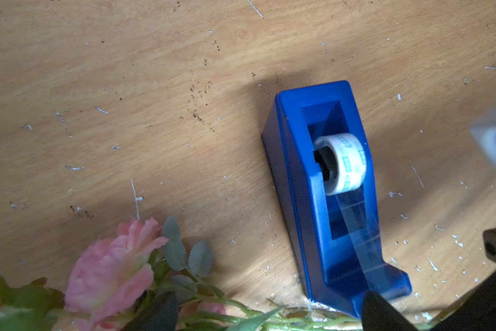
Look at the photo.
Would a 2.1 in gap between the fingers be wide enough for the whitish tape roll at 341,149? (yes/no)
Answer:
yes
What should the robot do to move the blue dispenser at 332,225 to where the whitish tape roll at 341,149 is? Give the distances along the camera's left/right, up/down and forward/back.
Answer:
0.0 in right, 1.8 in up, 0.6 in back
